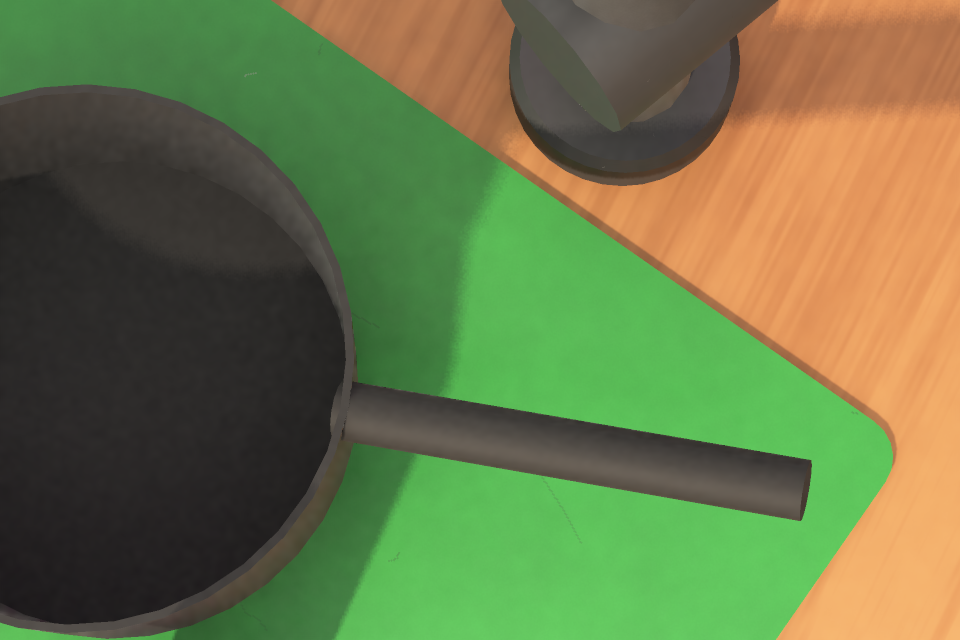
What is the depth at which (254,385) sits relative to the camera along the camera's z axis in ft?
3.921

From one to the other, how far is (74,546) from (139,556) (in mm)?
26

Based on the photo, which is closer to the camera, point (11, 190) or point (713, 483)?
point (713, 483)

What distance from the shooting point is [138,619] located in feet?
3.513

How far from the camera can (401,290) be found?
47.43 inches

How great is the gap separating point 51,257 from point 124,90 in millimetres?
126

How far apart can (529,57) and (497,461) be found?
19.1cm

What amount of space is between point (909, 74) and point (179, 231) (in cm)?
30.2

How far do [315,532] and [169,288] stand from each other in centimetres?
11.4

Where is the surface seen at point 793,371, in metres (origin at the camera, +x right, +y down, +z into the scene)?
(0.125, 0.021, 1.200)

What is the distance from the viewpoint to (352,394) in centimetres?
108.4

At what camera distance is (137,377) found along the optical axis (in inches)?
47.07

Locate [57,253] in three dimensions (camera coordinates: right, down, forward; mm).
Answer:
(-169, -27, 1203)

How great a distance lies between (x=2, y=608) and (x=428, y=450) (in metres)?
0.188

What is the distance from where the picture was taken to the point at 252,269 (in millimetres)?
1202

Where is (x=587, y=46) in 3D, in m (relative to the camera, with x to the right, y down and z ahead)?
(0.038, -0.096, 1.050)

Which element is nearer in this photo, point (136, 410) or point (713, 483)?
point (713, 483)

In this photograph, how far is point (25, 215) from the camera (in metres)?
1.206

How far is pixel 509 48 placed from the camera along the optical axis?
1222 mm

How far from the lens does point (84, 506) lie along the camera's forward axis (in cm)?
118.8
